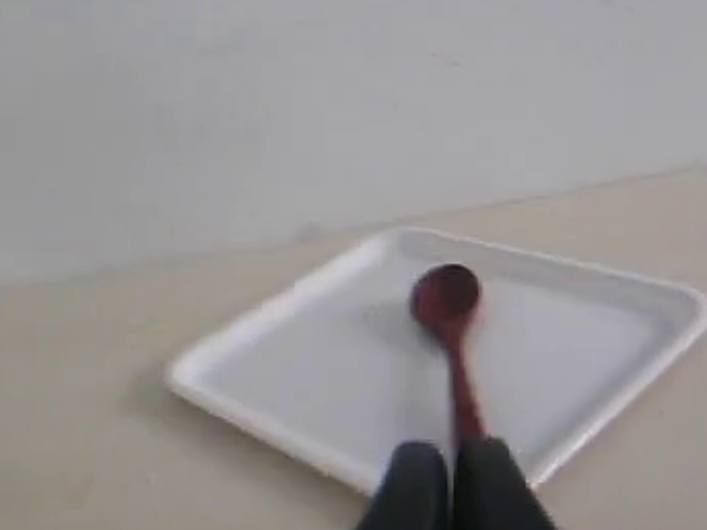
What's the z-distance of the point at (359, 246) from the camera? [centimetres] Roughly is fine. Number only.
=> 67
What's the z-distance of the point at (623, 485) from the camera? [centimetres] Roughly is fine. Number only.
=> 42
What's the z-distance of the point at (604, 297) from the camera? [centimetres] Roughly is fine. Number only.
=> 55
What's the z-distance of the point at (95, 145) from the camera? [centimetres] Roughly is fine. Number only.
=> 73
What's the z-distance of the point at (374, 5) from the camera? [centimetres] Roughly is fine. Number only.
=> 64
What's the z-distance of the point at (256, 168) from the camera? [centimetres] Roughly is fine. Number only.
=> 72
In three-dimensional space, how far apart are the point at (359, 246) and the point at (256, 168)? [centimetres] Roughly is fine. Number only.
=> 10
